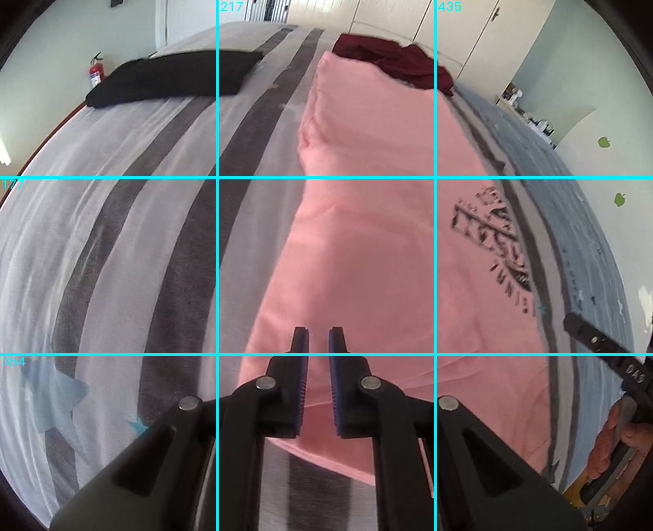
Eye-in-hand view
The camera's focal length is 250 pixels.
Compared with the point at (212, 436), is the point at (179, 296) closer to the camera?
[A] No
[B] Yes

A

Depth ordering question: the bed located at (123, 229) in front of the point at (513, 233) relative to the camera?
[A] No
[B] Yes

B

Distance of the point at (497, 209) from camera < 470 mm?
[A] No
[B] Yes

B

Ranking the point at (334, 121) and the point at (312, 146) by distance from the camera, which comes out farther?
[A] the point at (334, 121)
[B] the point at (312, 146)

A

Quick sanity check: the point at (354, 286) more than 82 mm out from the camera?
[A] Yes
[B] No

A

